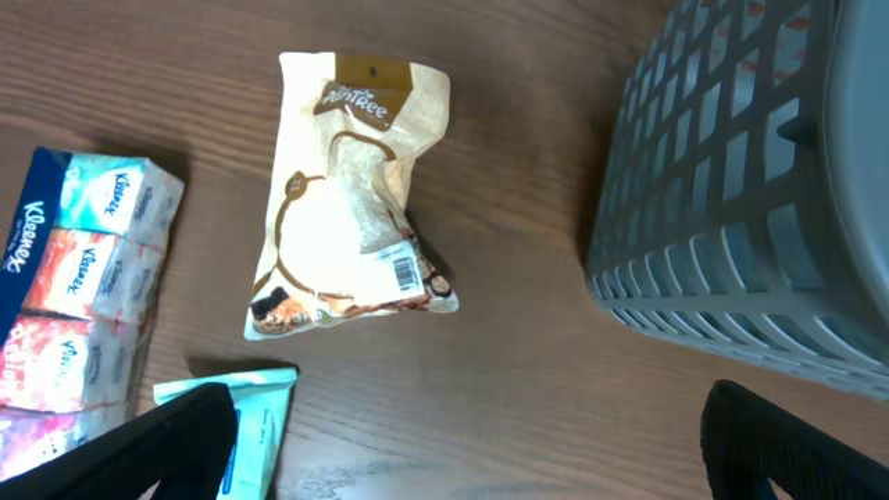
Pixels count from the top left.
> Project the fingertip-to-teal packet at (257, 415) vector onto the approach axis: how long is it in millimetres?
149 mm
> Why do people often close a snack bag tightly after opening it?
To keep the food fresh
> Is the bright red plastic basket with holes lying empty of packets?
The basket is grey-blue, not red.
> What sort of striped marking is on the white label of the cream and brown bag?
Barcode
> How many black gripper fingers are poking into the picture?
There are two black gripper fingers.
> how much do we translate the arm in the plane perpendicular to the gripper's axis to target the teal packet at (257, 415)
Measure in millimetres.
Left 126 mm / down 159 mm
